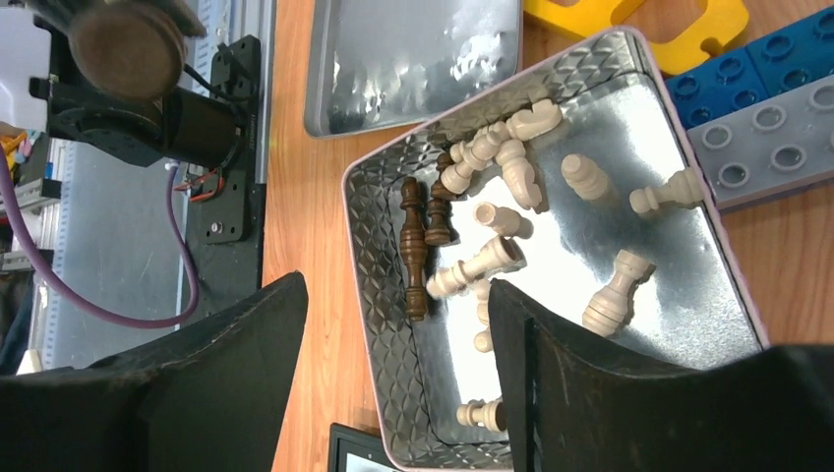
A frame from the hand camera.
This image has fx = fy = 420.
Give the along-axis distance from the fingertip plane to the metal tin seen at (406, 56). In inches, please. 8.0 in
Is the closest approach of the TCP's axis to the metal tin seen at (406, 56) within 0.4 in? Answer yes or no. no
